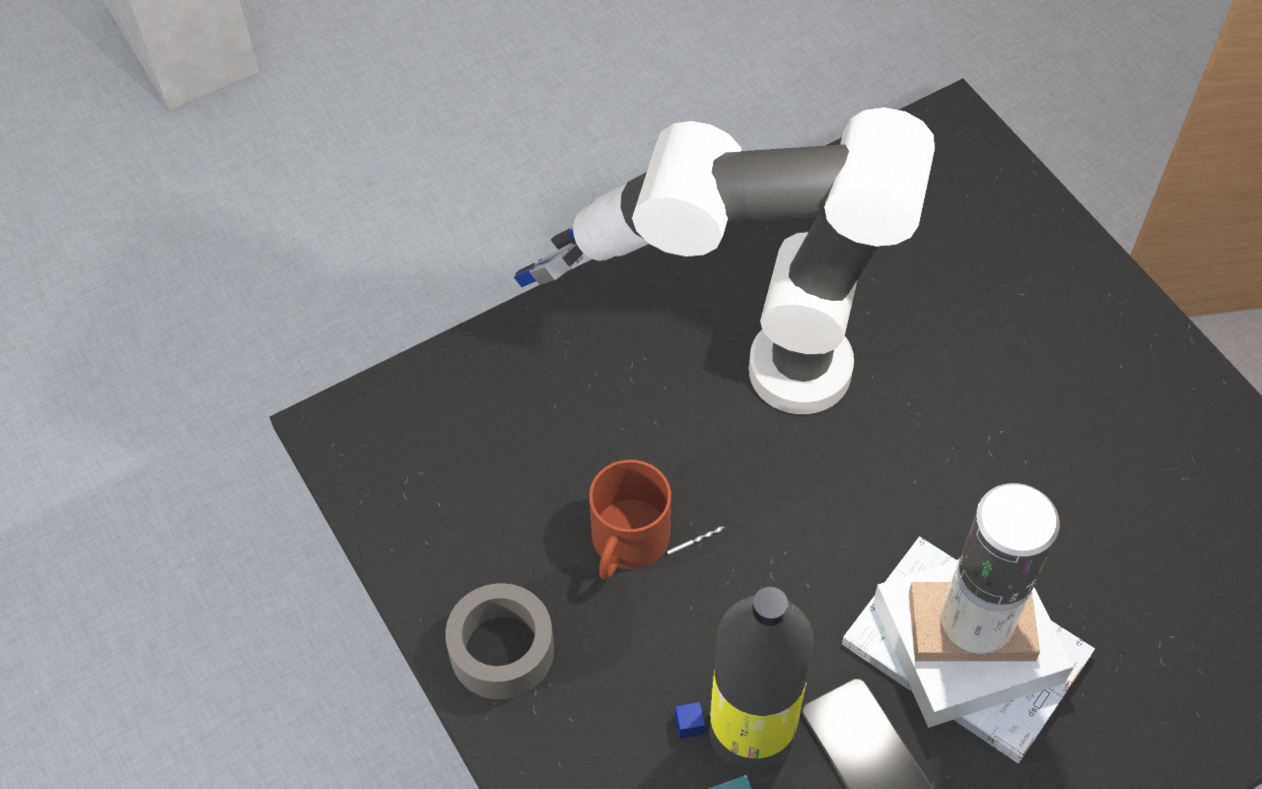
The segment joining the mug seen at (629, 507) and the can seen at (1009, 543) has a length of 1.6 ft.
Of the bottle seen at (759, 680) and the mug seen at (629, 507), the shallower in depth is the bottle.
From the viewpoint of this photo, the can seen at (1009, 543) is 5.0 ft away.
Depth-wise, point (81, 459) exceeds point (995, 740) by 3.3 ft.
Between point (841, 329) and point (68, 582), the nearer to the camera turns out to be point (841, 329).
